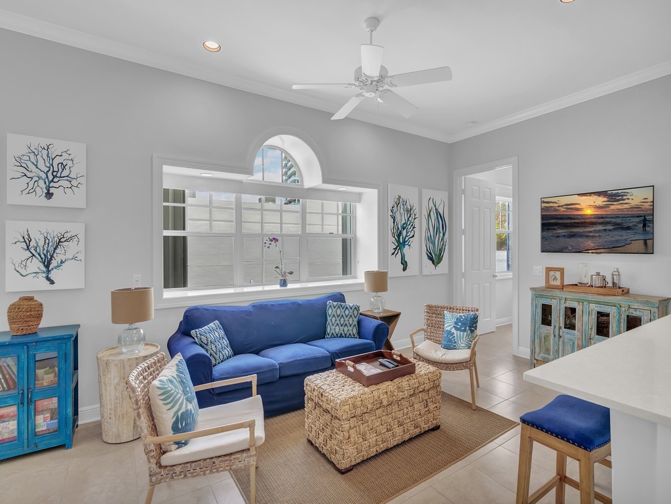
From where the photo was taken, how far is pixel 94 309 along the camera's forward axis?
9.92 ft

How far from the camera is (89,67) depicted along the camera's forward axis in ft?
9.84

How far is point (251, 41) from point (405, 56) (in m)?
1.35

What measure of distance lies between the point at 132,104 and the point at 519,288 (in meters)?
4.83

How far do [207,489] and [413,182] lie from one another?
14.3 ft

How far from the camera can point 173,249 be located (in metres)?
3.76

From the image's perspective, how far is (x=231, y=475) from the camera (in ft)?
7.43

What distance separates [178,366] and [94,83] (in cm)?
257

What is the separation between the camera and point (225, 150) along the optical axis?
367cm

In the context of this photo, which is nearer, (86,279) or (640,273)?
(86,279)

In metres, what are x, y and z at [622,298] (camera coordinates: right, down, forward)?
(2.79, 0.45, 3.45)

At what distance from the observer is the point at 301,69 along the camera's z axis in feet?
11.3

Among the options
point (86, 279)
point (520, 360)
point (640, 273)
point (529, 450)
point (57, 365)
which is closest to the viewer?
point (529, 450)

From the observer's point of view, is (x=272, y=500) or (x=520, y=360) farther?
(x=520, y=360)

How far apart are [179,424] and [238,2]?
273 cm

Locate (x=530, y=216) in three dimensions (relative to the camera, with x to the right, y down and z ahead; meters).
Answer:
(2.49, -0.46, 4.54)

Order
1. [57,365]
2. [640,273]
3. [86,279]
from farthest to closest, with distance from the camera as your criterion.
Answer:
[640,273], [86,279], [57,365]

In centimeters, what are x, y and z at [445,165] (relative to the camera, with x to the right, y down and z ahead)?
(174, -137, 561)

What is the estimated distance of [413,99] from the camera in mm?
4160

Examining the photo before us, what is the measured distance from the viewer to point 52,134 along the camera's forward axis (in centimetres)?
286

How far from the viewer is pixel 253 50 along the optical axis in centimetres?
311

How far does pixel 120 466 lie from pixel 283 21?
3.37 meters

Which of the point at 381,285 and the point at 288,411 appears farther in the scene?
the point at 381,285
